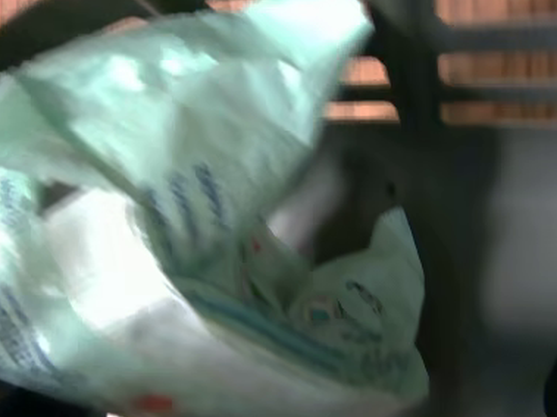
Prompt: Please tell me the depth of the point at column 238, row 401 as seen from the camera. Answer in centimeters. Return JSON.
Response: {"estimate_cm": 7.1}

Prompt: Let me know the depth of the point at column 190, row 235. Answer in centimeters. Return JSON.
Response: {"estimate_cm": 5.5}

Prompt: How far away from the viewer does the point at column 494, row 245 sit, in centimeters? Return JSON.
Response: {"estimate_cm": 12.3}

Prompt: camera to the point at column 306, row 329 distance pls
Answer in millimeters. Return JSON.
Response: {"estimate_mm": 82}

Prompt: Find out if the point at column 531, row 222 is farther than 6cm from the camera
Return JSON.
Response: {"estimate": true}

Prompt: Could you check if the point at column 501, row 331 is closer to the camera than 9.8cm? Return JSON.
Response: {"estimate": false}

